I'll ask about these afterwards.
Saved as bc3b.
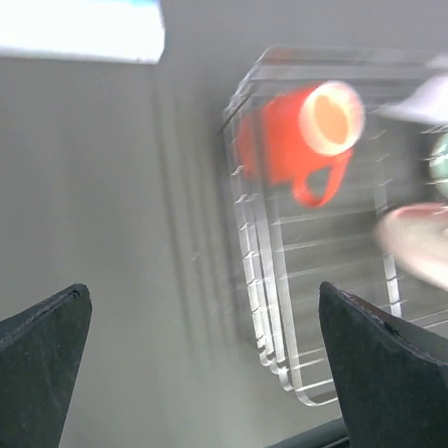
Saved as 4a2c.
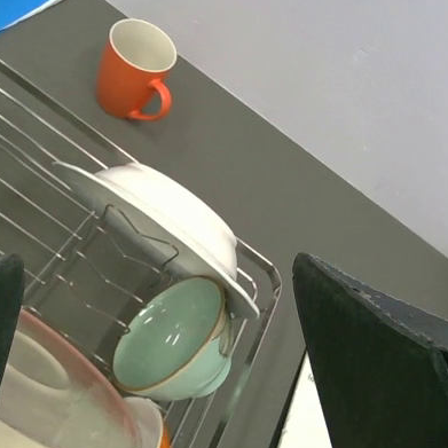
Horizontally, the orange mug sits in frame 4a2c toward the left.
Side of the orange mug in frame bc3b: right.
